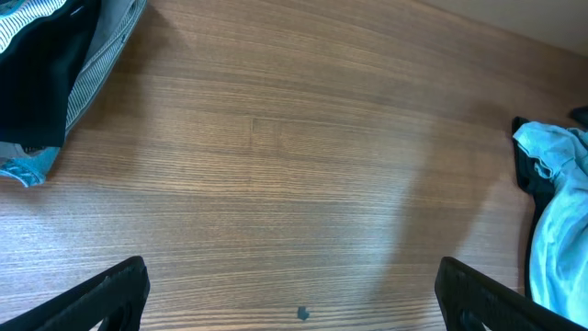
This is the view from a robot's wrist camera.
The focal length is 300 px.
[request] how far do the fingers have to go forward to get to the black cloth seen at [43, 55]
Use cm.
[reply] Still 14.9 cm.
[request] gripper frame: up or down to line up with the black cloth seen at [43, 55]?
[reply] Move the gripper up.
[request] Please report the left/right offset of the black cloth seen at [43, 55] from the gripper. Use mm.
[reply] Roughly 176 mm left.
